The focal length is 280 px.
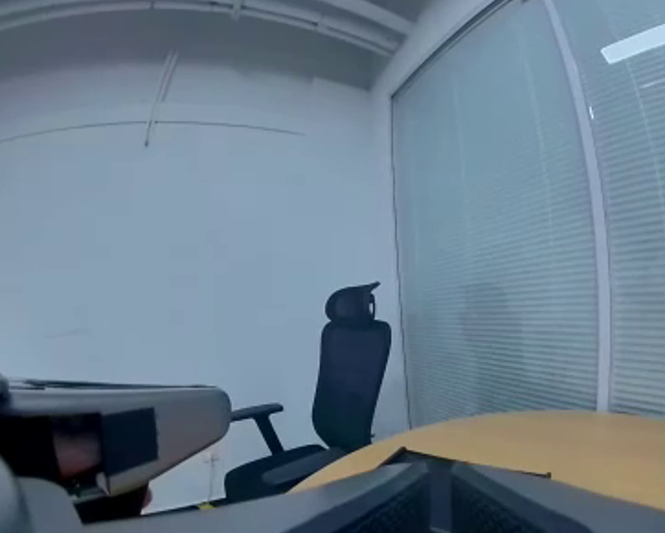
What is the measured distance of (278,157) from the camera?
5.443ft

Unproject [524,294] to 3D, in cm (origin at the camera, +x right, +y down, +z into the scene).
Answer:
(59.1, 6.9, 72.9)

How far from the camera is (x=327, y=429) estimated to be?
1048 millimetres

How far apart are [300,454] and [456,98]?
1671 millimetres

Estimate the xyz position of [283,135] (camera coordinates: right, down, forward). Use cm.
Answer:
(-31.0, -76.0, 169.4)

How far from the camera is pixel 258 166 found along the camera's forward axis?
5.309 ft

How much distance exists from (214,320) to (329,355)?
0.629 meters

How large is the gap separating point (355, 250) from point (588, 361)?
1.310 metres

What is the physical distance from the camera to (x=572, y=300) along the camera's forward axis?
0.566 metres

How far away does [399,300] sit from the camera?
1487 mm

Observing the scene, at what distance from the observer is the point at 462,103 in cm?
106.6

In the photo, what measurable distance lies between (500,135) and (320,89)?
4.467 feet

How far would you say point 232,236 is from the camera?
1.514m

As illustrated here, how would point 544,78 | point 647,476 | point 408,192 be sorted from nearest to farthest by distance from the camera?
point 647,476 < point 544,78 < point 408,192

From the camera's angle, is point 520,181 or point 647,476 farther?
point 520,181

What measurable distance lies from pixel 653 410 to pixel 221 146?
2097 millimetres

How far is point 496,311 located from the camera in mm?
837

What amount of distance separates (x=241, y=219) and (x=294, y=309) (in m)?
0.538

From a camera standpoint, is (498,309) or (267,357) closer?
(498,309)

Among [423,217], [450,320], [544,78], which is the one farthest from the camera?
[423,217]

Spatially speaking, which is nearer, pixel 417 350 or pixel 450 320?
pixel 450 320

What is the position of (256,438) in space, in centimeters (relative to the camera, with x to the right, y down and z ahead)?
(-45.0, 84.7, 133.1)

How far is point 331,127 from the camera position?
70.31 inches
